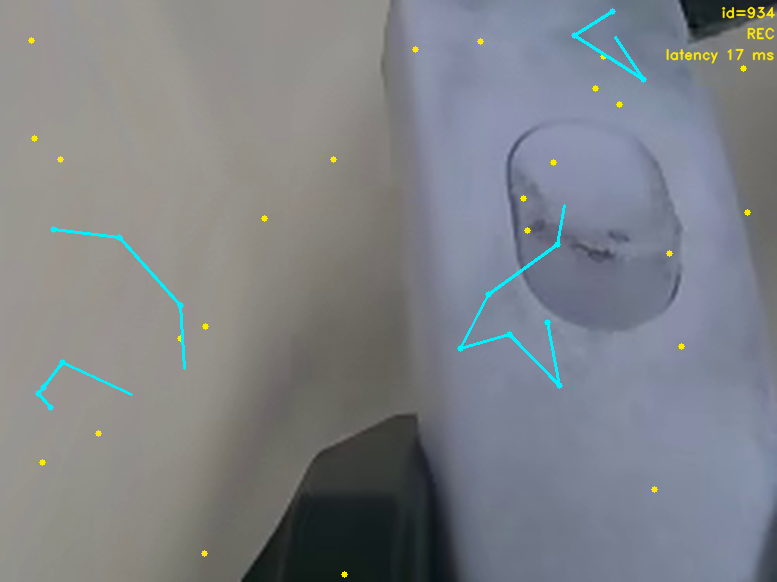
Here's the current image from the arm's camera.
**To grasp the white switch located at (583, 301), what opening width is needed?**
0.013 metres

